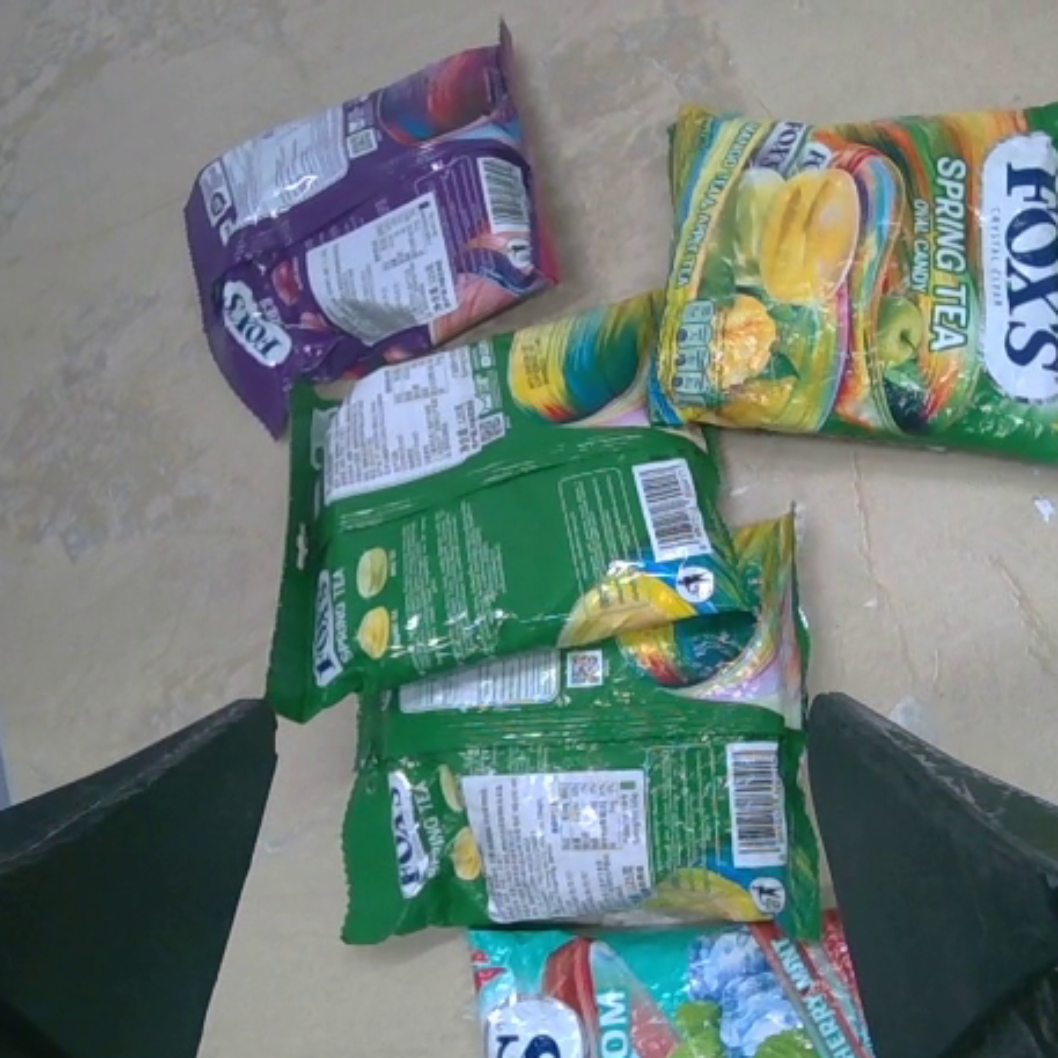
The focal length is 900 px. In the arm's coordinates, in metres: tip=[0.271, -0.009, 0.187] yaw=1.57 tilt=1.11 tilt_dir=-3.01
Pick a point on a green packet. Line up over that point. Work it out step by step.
Green packet: pixel (913, 278)
Spot straight below the gripper: (673, 755)
Gap right in the picture ≈ 0.083 m
Gap up in the picture ≈ 0.150 m
Picture right, in the arm's axes = (cos(yaw), sin(yaw)) = (cos(1.57), sin(1.57)) = (0.001, 1.000)
Picture up, in the arm's axes = (-sin(yaw), cos(yaw)) = (-1.000, 0.001)
Move = gap right · picture right + gap up · picture up = 0.083 · (0.001, 1.000) + 0.150 · (-1.000, 0.001) = (-0.150, 0.083) m
Target = tip + move = (0.271, -0.009) + (-0.150, 0.083) = (0.121, 0.074) m
Length of the move = √((-0.150)² + 0.083²) = 0.171 m
Already lined up (within 0.02 m)? 0.171 ≥ 0.02, so no
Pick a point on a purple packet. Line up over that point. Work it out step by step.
Purple packet: pixel (369, 230)
Spot straight below the gripper: (673, 755)
Gap right in the picture ≈ -0.113 m
Gap up in the picture ≈ 0.202 m
Picture right, in the arm's axes = (cos(yaw), sin(yaw)) = (cos(1.57), sin(1.57)) = (0.001, 1.000)
Picture up, in the arm's axes = (-sin(yaw), cos(yaw)) = (-1.000, 0.001)
Move = gap right · picture right + gap up · picture up = -0.113 · (0.001, 1.000) + 0.202 · (-1.000, 0.001) = (-0.202, -0.113) m
Target = tip + move = (0.271, -0.009) + (-0.202, -0.113) = (0.069, -0.122) m
Length of the move = √((-0.202)² + (-0.113)²) = 0.231 m
Already lined up (within 0.02 m)? 0.231 ≥ 0.02, so no
